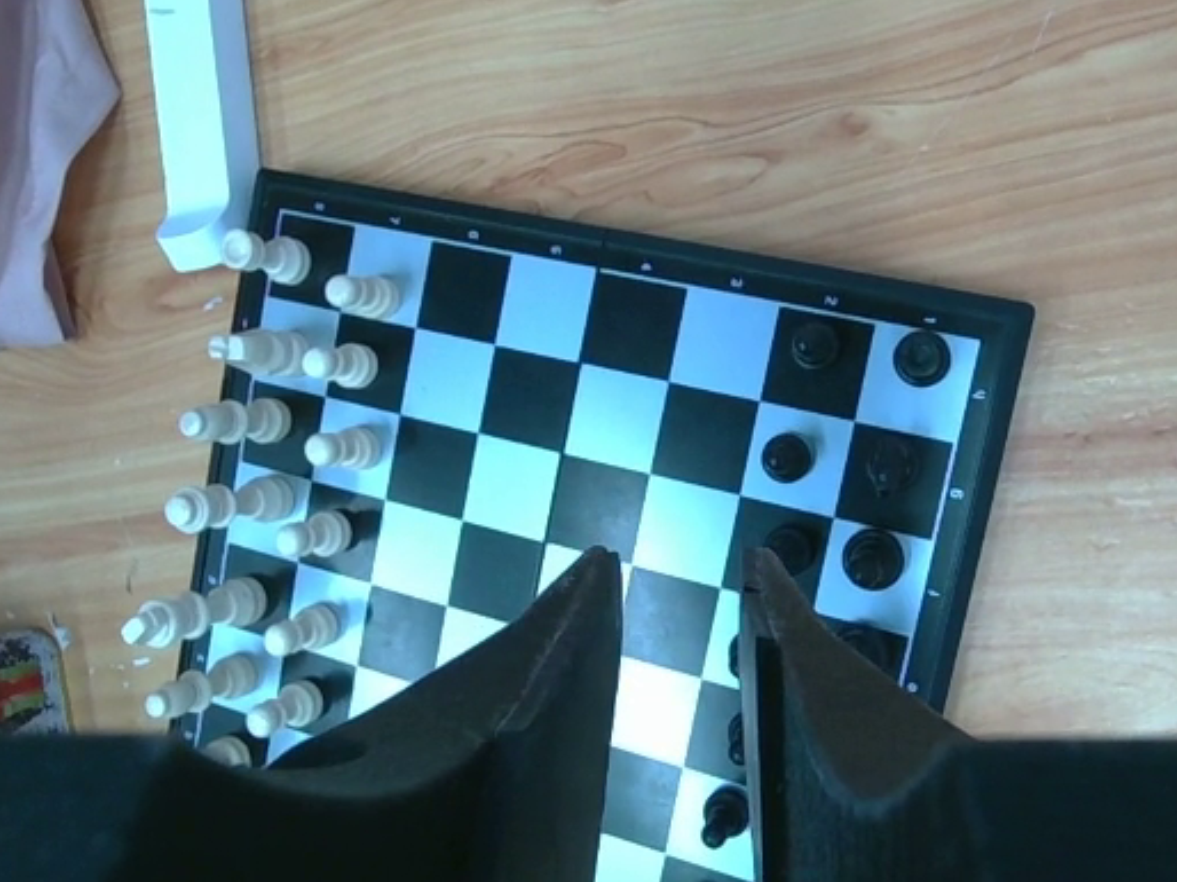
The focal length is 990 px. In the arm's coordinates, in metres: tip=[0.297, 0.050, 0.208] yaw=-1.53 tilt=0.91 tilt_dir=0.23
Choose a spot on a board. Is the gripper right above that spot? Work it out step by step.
Board: pixel (580, 397)
Spot straight below the gripper: (828, 512)
Error right in the picture: about -0.085 m
Error up in the picture: about 0.037 m
Picture right, in the arm's axes = (cos(yaw), sin(yaw)) = (cos(-1.53), sin(-1.53)) = (0.041, -0.999)
Picture up, in the arm's axes = (-sin(yaw), cos(yaw)) = (0.999, 0.041)
Move = error right * picture right + error up * picture up = -0.085 * (0.041, -0.999) + 0.037 * (0.999, 0.041) = (0.033, 0.086) m
Target = tip + move = (0.297, 0.050) + (0.033, 0.086) = (0.330, 0.136) m
Length of the move = sqrt(0.033^2 + 0.086^2) = 0.092 m
Lined up (within 0.02 m)? 0.092 >= 0.02, so no
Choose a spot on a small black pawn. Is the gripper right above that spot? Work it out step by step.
Small black pawn: pixel (722, 825)
Spot straight below the gripper: (828, 512)
Error right in the picture: about -0.033 m
Error up in the picture: about -0.102 m
Picture right, in the arm's axes = (cos(yaw), sin(yaw)) = (cos(-1.53), sin(-1.53)) = (0.041, -0.999)
Picture up, in the arm's axes = (-sin(yaw), cos(yaw)) = (0.999, 0.041)
Move = error right * picture right + error up * picture up = -0.033 * (0.041, -0.999) + (-0.102) * (0.999, 0.041) = (-0.103, 0.029) m
Target = tip + move = (0.297, 0.050) + (-0.103, 0.029) = (0.194, 0.079) m
Length of the move = sqrt((-0.103)^2 + 0.029^2) = 0.107 m
Lined up (within 0.02 m)? 0.107 >= 0.02, so no
